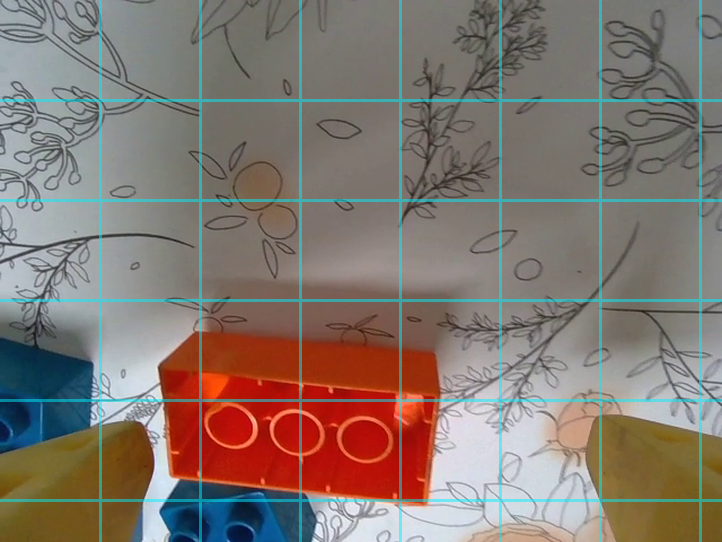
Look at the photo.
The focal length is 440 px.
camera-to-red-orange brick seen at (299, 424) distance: 11.0 cm
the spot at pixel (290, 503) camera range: 12.5 cm
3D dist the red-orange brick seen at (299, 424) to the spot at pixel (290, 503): 3.2 cm
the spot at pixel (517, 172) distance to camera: 10.1 cm
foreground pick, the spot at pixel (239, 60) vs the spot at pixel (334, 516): the spot at pixel (239, 60)
